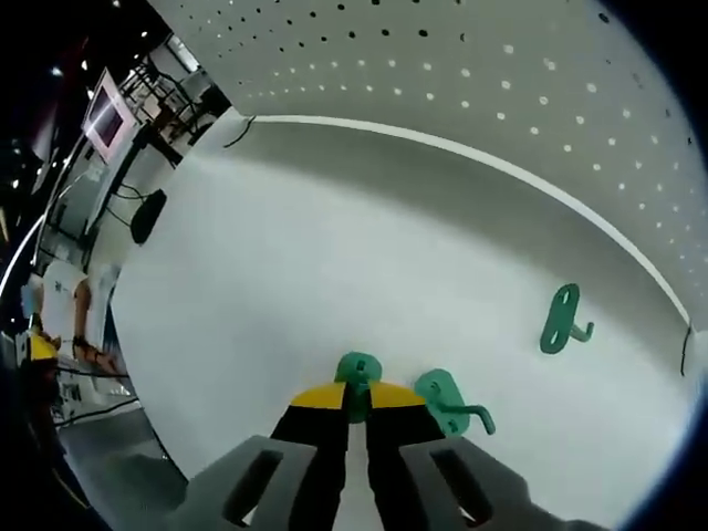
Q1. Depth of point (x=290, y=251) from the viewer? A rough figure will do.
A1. 17 centimeters

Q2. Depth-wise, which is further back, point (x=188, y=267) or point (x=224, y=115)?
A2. point (x=224, y=115)

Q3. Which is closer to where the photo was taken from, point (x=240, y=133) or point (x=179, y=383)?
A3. point (x=179, y=383)

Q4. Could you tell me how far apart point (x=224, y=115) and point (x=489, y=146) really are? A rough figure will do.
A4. 47 centimeters

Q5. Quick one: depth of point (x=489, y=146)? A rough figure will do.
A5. 14 centimeters

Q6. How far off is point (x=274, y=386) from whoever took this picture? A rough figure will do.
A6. 14 centimeters

